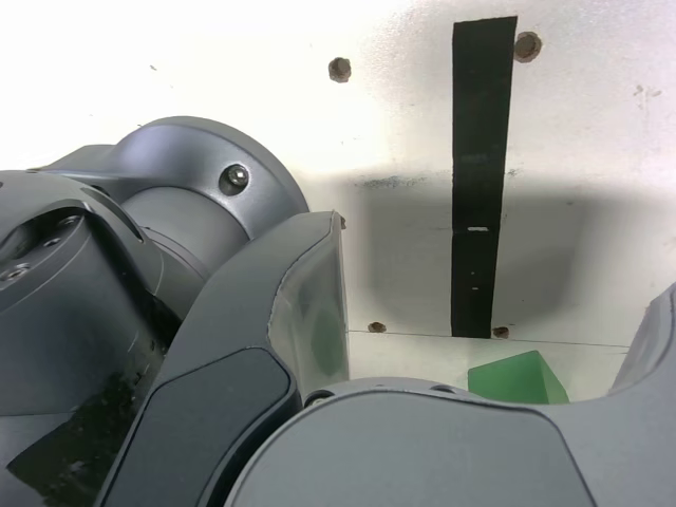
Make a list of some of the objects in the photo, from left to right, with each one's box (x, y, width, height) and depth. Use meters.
- black tape strip: [451, 17, 66, 321], 0.139 m
- green block: [468, 351, 100, 54], 0.211 m

